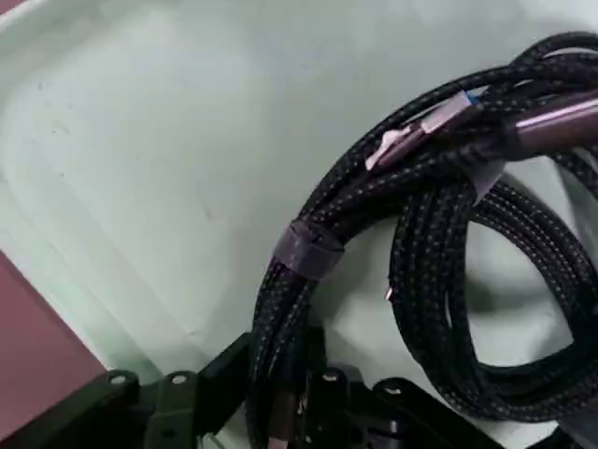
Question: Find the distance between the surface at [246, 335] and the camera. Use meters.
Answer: 0.143 meters

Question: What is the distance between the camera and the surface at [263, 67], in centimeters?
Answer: 13.6 centimeters

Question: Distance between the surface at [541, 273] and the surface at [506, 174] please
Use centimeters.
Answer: 4.4 centimeters

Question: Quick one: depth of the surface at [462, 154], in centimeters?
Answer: 10.8 centimeters

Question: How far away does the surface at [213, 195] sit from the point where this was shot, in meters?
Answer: 0.143 meters

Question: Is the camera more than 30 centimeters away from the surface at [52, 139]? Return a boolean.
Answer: false

